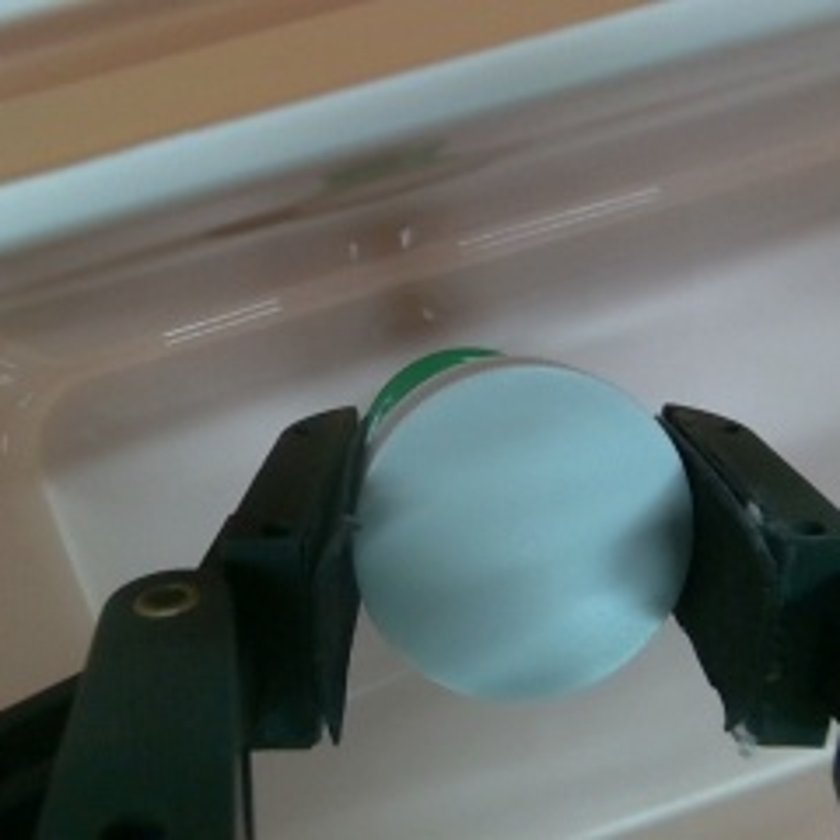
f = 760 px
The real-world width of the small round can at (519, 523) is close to 4 cm.
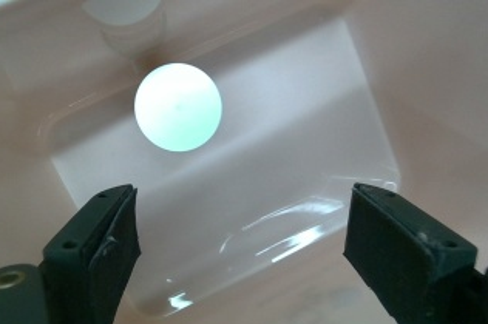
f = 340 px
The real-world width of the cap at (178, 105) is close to 4 cm.
